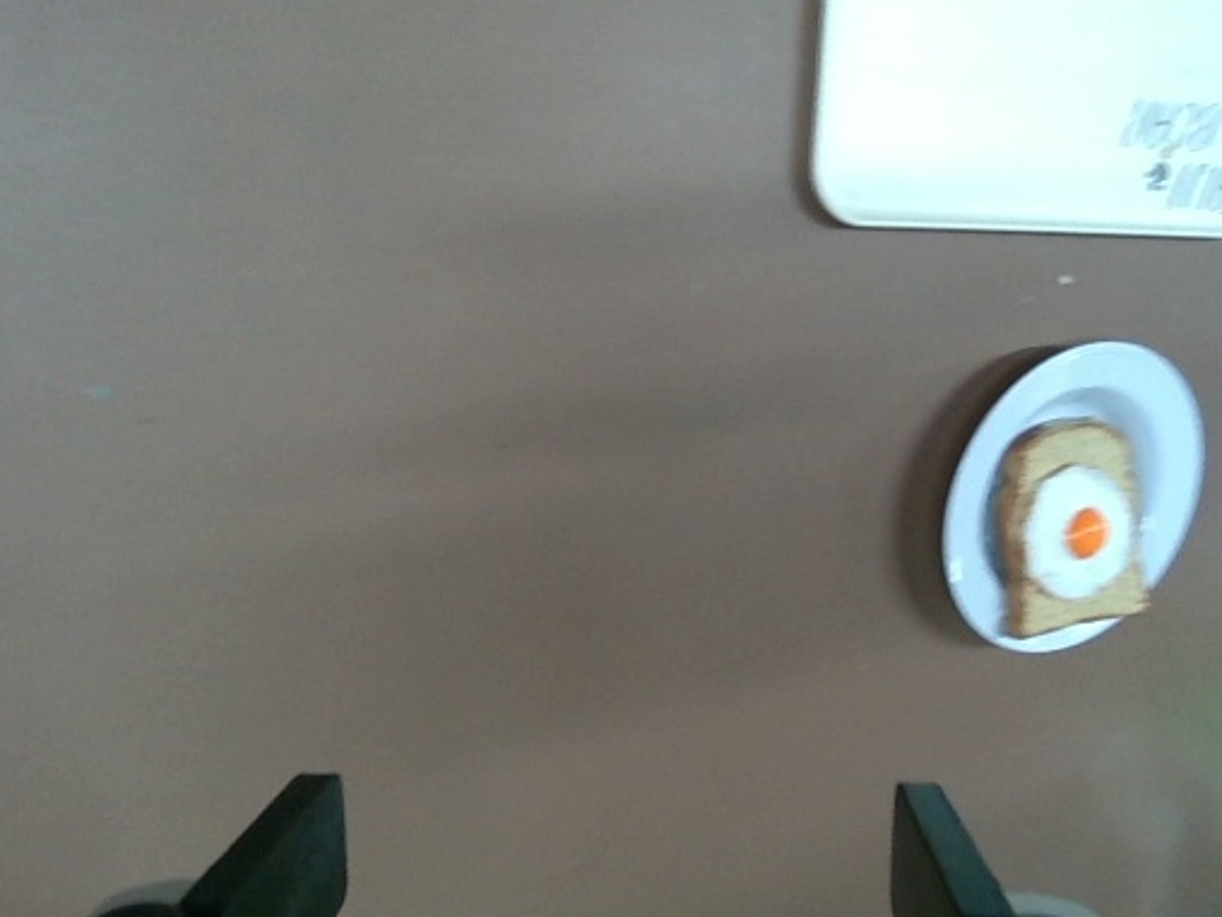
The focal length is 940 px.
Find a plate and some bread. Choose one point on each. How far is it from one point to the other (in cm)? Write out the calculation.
Plate: pixel (1122, 386), depth: about 61.9 cm
Bread: pixel (1047, 448), depth: about 61.9 cm
Difference across the image: about 6.5 cm
Depth difference = 61.9 - 61.9 = 0.0 cm
Straight-line distance = sqrt(difference across the image^2 + depth difference^2) = sqrt(6.5^2 + 0.0^2) = 6.5 cm
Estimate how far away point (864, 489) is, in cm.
60.0
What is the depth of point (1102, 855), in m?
0.808
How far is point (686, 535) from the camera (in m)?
0.559
